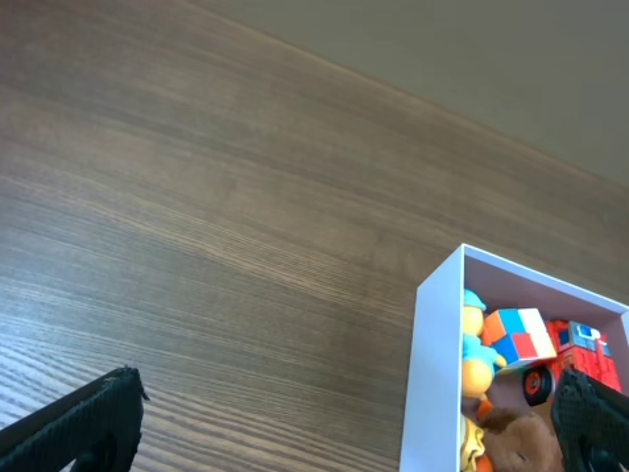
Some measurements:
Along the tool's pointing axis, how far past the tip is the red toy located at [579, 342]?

24 centimeters

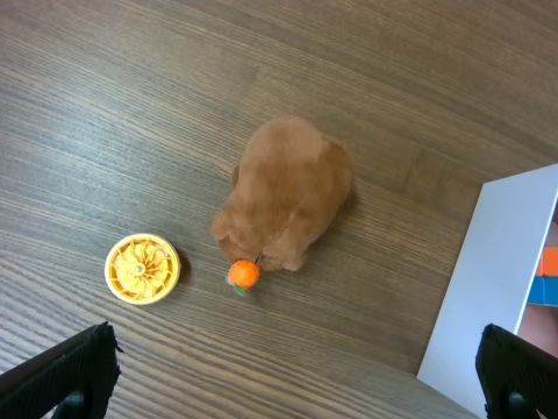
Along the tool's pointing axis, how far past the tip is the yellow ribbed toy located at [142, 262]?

15 centimeters

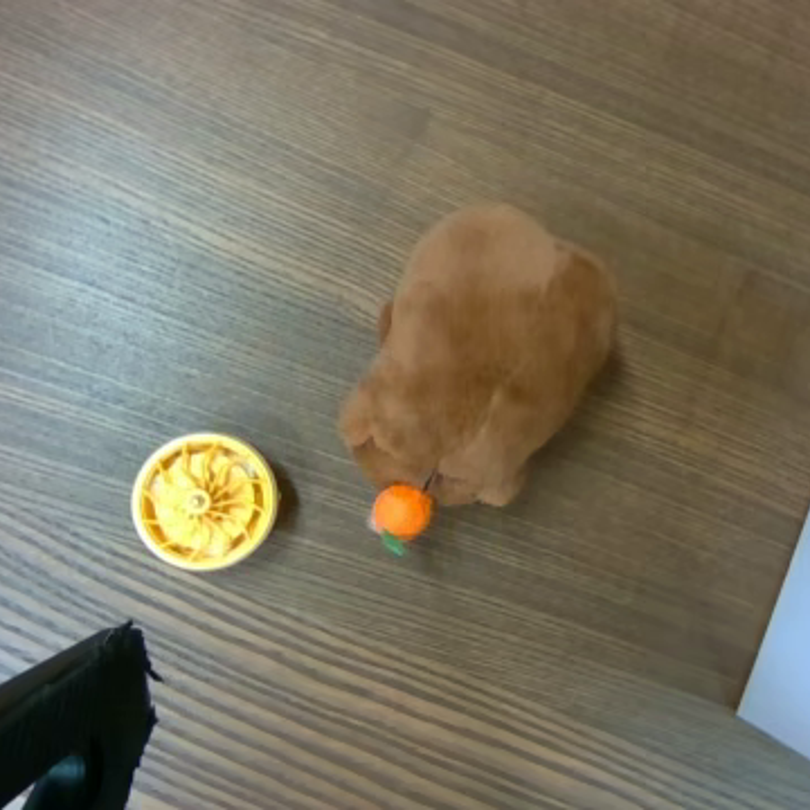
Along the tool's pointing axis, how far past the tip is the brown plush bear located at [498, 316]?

15 centimeters

